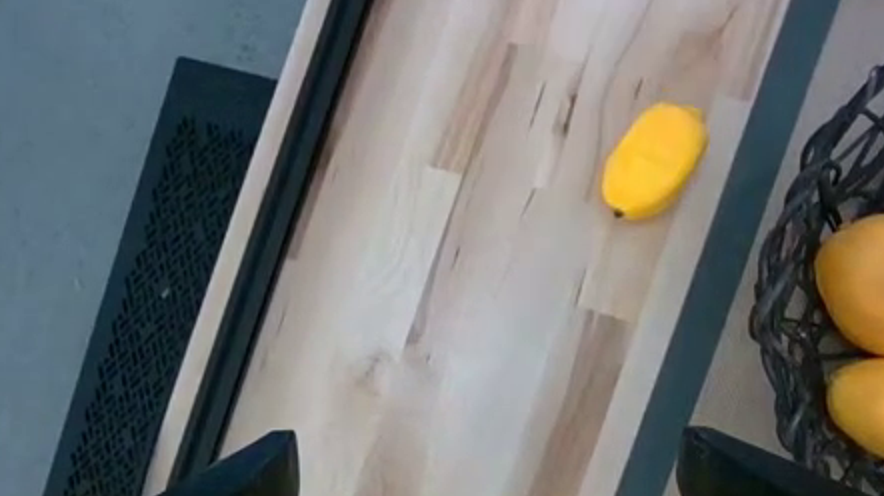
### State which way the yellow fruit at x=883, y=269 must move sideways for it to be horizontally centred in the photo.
left

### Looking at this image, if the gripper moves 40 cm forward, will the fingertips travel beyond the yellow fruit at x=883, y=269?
yes

